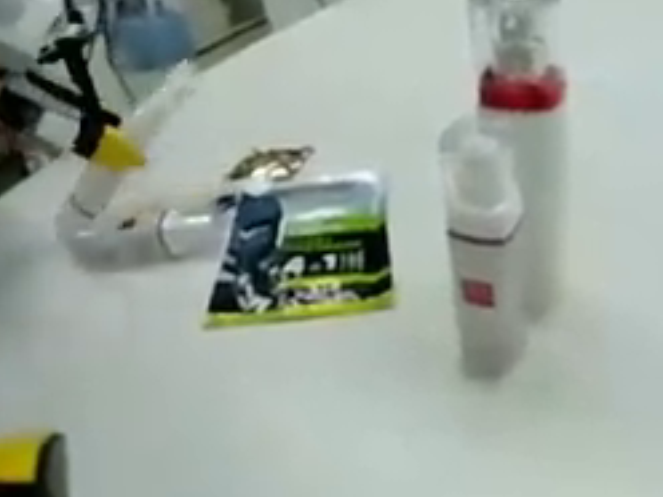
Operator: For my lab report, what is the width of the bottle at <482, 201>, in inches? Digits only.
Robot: 1.2
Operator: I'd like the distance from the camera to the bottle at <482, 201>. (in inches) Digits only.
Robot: 8.5
